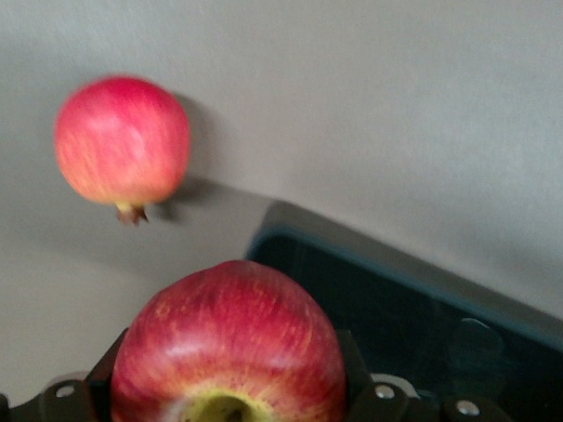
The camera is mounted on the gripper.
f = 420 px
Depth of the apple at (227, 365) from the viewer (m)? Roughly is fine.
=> Close to 0.11 m.
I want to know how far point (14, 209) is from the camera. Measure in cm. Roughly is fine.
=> The depth is 30 cm.
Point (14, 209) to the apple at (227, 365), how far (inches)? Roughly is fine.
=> Around 10 in, point to point.
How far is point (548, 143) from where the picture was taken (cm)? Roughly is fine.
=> Estimated at 29 cm.
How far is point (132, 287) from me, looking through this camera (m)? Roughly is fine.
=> About 0.31 m from the camera.
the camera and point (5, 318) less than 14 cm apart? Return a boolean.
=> false
